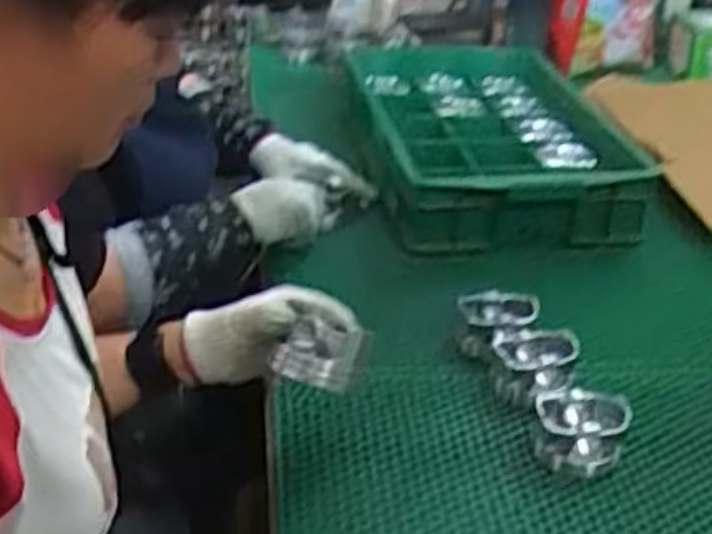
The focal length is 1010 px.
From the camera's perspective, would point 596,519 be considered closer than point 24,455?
No

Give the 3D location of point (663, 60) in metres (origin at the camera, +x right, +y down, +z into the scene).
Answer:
(0.529, -0.356, 1.733)

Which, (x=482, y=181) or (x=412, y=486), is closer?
(x=412, y=486)

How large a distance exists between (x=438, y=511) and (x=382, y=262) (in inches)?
17.94

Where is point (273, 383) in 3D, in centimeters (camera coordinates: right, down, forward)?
(-7.5, 10.7, 92.0)

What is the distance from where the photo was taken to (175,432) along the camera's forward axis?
843 millimetres

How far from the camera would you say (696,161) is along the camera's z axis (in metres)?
1.67

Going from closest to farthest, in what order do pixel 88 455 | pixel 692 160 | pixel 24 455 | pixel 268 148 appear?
pixel 24 455 → pixel 88 455 → pixel 268 148 → pixel 692 160

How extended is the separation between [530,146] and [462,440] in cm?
54.6

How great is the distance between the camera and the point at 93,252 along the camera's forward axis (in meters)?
1.03

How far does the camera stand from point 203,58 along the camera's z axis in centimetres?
258.0

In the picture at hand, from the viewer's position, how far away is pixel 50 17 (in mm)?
505

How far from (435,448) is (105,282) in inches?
15.02

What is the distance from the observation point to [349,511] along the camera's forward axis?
83.9cm

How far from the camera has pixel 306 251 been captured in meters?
1.15

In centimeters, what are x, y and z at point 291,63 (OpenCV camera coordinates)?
(-11.0, -34.7, 174.0)

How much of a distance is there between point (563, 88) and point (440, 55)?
0.20 m

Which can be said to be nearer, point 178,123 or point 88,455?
point 88,455

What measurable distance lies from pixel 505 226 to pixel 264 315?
49.6 cm

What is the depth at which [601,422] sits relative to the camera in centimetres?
88.3

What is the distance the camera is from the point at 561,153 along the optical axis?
4.367ft

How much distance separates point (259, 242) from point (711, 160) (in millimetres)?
898

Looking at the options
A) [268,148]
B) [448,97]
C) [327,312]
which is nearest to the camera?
[327,312]
